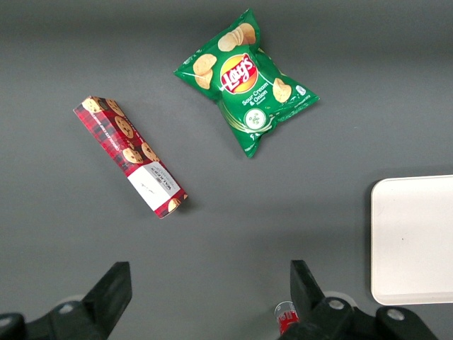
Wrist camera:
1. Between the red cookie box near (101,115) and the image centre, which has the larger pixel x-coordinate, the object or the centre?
the centre
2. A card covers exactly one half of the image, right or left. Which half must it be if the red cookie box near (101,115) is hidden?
left
